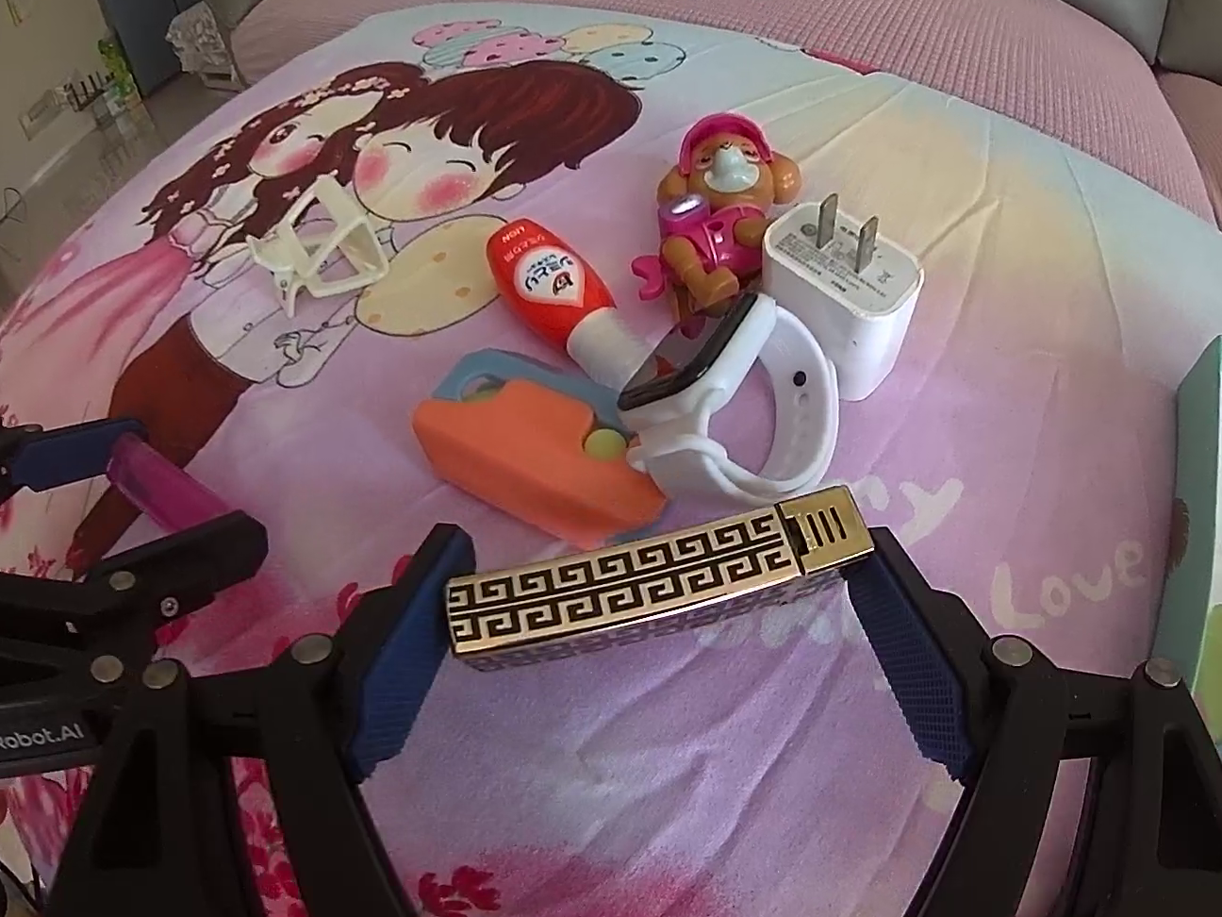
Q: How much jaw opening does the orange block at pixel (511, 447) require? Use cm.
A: 3.3 cm
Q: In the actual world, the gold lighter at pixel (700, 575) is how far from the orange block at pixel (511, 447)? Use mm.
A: 60 mm
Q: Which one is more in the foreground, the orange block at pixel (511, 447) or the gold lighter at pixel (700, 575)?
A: the gold lighter
